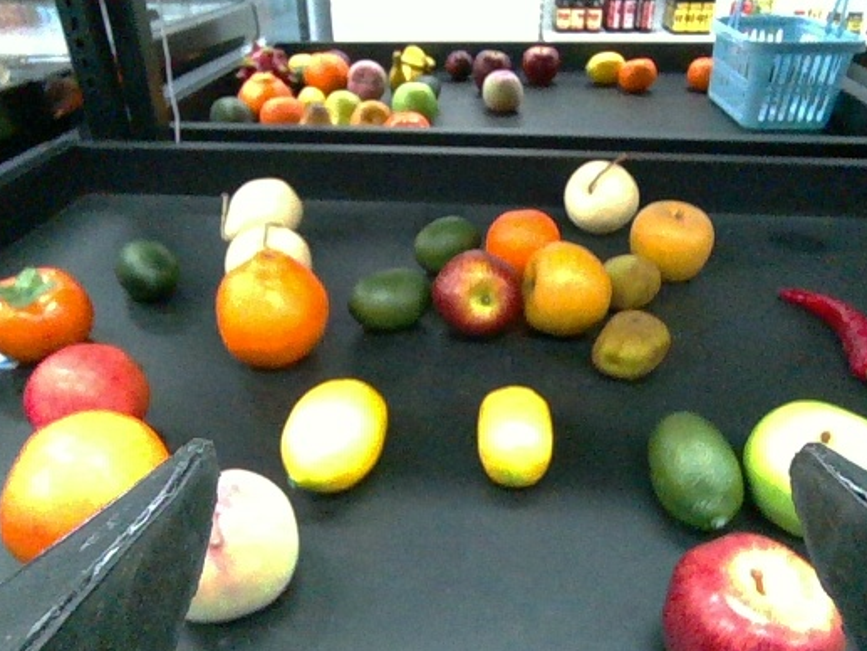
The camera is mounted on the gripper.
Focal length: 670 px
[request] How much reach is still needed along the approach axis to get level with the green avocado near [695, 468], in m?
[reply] 0.257 metres
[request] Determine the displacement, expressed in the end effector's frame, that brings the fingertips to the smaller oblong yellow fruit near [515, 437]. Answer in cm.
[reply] right 4.1 centimetres, down 24.2 centimetres and forward 29.3 centimetres
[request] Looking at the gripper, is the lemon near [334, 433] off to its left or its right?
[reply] left
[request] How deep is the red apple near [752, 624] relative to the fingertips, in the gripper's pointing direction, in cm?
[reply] 12.2 centimetres
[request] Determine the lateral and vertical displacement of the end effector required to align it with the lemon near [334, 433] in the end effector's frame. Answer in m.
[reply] left 0.086 metres and down 0.237 metres
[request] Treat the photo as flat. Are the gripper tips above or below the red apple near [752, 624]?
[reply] above
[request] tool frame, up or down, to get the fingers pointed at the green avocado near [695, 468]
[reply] down
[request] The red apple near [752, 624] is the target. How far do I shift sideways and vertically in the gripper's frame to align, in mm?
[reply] right 137 millimetres and down 213 millimetres
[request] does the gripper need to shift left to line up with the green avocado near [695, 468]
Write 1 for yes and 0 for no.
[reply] 0
